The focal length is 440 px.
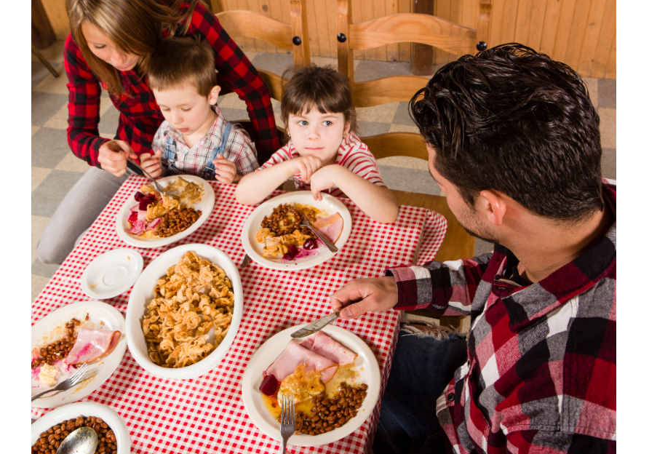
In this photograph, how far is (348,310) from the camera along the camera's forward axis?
113cm

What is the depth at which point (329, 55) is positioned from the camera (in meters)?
4.00

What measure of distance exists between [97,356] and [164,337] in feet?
0.56

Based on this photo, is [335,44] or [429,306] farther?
[335,44]

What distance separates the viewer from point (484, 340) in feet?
3.36

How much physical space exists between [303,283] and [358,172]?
1.82 feet

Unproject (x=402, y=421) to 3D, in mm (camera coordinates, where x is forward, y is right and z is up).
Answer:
(1323, 232, -577)

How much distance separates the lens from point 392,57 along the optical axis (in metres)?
3.90

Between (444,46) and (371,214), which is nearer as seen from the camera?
(371,214)

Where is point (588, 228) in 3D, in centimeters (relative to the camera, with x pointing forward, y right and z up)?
(89, 53, 0)

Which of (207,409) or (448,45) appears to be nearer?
(207,409)

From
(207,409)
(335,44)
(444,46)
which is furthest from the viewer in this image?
(335,44)

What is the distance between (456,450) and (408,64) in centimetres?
339

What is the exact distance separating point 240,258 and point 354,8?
2.95 m

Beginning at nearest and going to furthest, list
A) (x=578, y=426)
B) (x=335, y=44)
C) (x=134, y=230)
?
(x=578, y=426), (x=134, y=230), (x=335, y=44)

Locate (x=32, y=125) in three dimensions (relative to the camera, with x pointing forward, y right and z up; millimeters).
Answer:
(3537, -2329, 809)

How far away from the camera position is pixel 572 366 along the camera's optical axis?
802 mm

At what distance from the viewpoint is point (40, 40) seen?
14.3ft

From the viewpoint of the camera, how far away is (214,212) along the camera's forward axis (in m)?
1.52

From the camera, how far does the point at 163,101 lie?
168 centimetres

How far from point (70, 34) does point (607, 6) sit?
332 centimetres

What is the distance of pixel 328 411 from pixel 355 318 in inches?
10.0

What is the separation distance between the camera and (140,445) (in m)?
1.00
